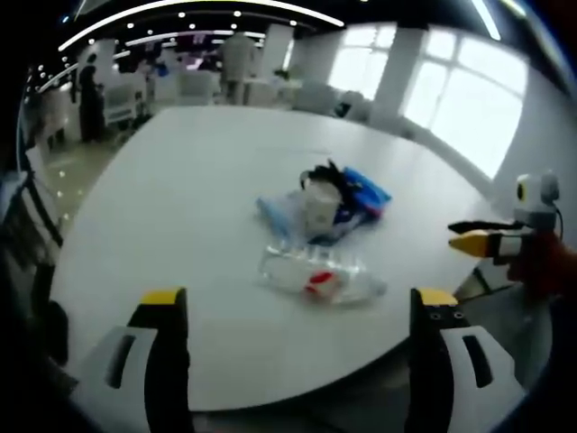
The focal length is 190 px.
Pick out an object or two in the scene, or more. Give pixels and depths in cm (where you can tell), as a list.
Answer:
- white cup (320,207): 27.4 cm
- clear plastic bottle (320,278)
- pale blue packet (275,212): 32.2 cm
- round white table (180,198): 31.4 cm
- black cable (329,171)

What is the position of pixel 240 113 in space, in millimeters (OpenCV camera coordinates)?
(-274, -483, 826)

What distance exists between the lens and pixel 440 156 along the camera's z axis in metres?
1.836

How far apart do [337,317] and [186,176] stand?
0.394 m

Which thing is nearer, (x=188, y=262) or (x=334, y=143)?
(x=188, y=262)

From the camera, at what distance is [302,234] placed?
308 millimetres

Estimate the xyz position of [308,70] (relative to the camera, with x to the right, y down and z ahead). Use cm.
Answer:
(34.4, -382.5, 418.7)

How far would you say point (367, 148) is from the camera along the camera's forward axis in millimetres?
827

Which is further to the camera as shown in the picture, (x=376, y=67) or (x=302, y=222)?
(x=376, y=67)

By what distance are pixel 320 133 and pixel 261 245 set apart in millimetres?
686

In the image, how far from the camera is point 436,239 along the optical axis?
0.410 m

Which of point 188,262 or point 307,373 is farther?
point 188,262

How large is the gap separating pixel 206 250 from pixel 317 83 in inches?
92.39

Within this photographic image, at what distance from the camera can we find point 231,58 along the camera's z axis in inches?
68.76

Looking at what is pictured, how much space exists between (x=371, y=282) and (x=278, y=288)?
131mm

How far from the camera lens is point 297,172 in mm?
478

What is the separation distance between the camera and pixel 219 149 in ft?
1.605

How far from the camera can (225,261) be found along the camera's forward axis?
249mm
